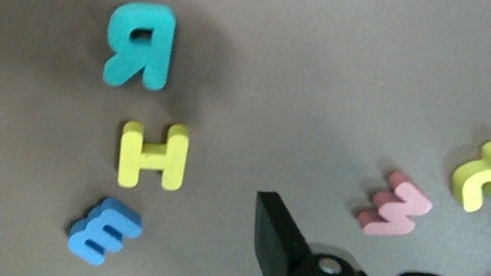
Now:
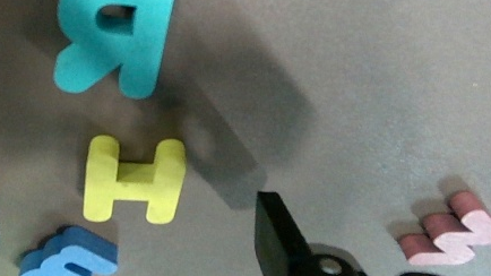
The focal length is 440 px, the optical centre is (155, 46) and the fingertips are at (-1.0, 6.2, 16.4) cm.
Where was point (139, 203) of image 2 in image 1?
[157, 171]
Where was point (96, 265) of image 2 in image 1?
[126, 228]
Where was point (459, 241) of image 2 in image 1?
[399, 211]
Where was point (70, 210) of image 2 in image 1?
[108, 181]
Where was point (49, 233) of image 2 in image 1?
[91, 204]
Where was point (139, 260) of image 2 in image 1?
[158, 223]
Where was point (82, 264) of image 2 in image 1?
[115, 226]
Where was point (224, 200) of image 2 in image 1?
[218, 170]
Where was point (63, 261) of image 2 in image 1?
[102, 224]
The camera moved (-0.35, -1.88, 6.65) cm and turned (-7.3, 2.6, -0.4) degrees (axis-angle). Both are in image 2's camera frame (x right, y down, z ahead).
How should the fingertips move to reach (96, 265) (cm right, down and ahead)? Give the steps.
In image 1: (126, 228)
Lens distortion: small
Corrected for the turn = (126, 228) rotated by (7.3, -2.6, 0.4) degrees = (106, 166)
Disparity in y = 166 - 265 = -99 px
Pixels from centre = 166 - 46 = 120 px
Depth = (focal length · move down - pixels from centre · move ahead) / disparity = (440 · (-1.88) - 120 · 6.65) / (-99) = (-827.2 - 798) / (-99) = -1625.2 / (-99) = 16.4 cm
Right of the camera = (x - centre x) · depth / focal length = (96 - 155) · 16.4 / 440 = -2.2 cm
Down from the camera = (y - centre y) · depth / focal length = (265 - 46) · 16.4 / 440 = 8.2 cm
Offset = (right, down, depth) - fingertips = (-2.2, 8.2, 16.4) - (-1.0, 6.2, 16.4) = (-1.2, 2.0, 0.0) cm
Is that point where the fingertips would close? no
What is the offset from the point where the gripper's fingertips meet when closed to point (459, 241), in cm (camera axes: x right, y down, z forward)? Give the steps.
In image 1: (399, 211)
Lens distortion: small
Corrected for the turn = (399, 211) rotated by (7.3, -2.6, 0.4) degrees = (364, 148)
Disparity in x = 364 - 459 = -95 px
Pixels from centre = 364 - 155 = 209 px
Depth = (focal length · move right - pixels from centre · move ahead) / disparity = (440 · (-0.35) - 209 · 6.65) / (-95) = (-154 - 1389.85) / (-95) = -1543.85 / (-95) = 16.3 cm
Right of the camera ≈ 11.5 cm
Down from the camera ≈ 7.3 cm
Offset = (right, down, depth) - fingertips = (11.5, 7.3, 16.3) - (-1.0, 6.2, 16.4) = (12.5, 1.1, -0.1) cm
Is that point where the fingertips would close? no
